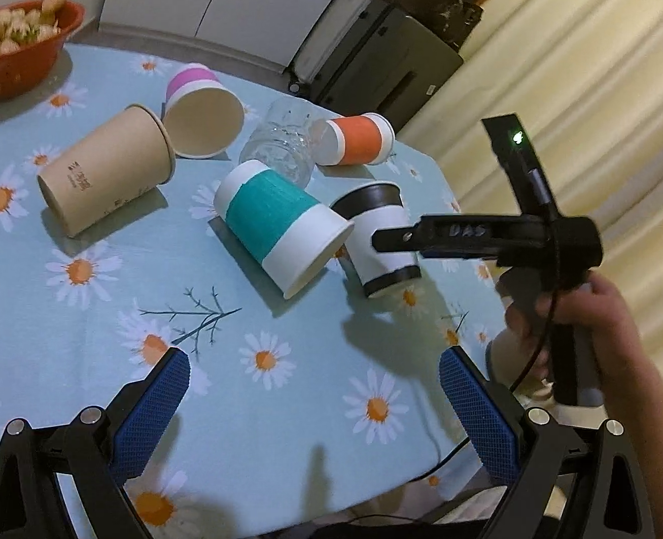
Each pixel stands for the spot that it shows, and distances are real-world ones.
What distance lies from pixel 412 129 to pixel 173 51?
3.680 feet

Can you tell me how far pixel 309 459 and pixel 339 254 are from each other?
187mm

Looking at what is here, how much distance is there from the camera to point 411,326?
309 millimetres

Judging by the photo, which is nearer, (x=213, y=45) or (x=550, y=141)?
(x=550, y=141)

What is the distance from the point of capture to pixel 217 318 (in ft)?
0.67

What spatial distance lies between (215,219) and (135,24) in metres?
1.45

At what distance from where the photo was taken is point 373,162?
386 mm

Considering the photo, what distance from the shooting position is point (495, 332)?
0.41m

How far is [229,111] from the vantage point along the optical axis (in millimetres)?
235

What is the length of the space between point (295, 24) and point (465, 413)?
158.4 cm

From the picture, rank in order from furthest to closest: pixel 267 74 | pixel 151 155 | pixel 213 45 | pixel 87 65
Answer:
pixel 267 74 > pixel 213 45 > pixel 87 65 > pixel 151 155

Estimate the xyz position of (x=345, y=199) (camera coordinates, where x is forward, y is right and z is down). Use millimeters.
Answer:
(275, 13, -62)

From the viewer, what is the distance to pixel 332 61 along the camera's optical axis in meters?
1.09

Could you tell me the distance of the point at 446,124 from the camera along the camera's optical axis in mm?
1081

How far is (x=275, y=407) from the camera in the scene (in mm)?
194

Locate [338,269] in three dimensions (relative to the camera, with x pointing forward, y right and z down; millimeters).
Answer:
(291, 7, 0)

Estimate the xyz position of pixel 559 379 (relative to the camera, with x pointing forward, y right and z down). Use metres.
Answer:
(0.168, 0.161, 0.077)

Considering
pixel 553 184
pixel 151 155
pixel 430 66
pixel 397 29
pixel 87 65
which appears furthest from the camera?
pixel 430 66

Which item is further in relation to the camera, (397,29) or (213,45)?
(213,45)

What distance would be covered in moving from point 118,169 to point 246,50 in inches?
57.14

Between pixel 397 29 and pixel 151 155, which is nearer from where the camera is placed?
pixel 151 155

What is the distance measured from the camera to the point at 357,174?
1.308 ft

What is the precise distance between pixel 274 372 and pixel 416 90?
3.964ft
